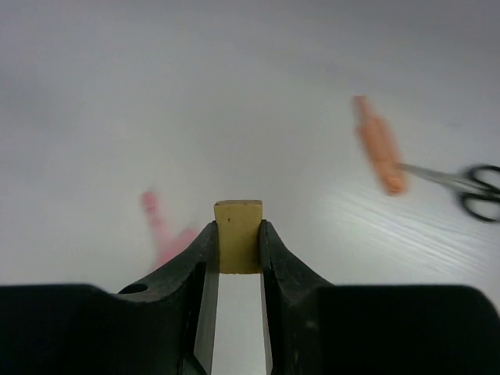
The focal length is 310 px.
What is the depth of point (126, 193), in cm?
34.9
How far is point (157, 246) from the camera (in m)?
0.330
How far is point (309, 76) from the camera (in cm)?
35.8
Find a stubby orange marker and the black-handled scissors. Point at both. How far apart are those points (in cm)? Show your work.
Stubby orange marker: pixel (373, 129), depth ≈ 32.9 cm
Black-handled scissors: pixel (467, 185), depth ≈ 31.0 cm
Offset across the image ≈ 10.7 cm
Depth offset = 32.9 − 31.0 = 1.9 cm
Total distance = √(offset across the image² + depth offset²) = √(10.7² + 1.9²) = 10.9 cm
